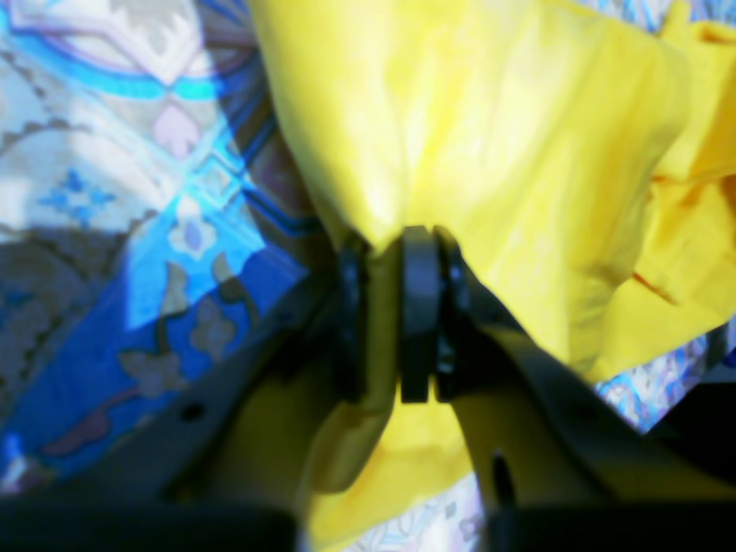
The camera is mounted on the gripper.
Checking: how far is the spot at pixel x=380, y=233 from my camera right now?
Approximately 10.7cm.
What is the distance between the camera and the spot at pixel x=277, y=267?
13.1cm, roughly.
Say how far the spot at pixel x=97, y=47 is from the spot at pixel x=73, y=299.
About 5.9cm apart.
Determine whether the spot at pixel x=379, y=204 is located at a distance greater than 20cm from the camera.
no
